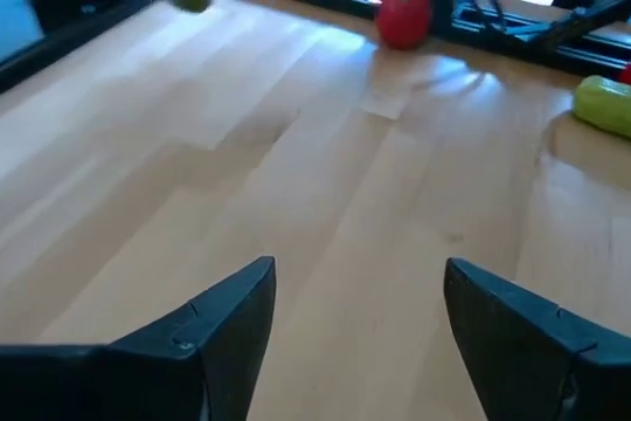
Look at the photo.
the red tomato at pixel 399,23 lateral offset from the jaws (cm; positive means right) = +7.9
depth of the red tomato at pixel 399,23 (cm) = 45.2
Up or down in image to aim the gripper at the red tomato at pixel 399,23 = up
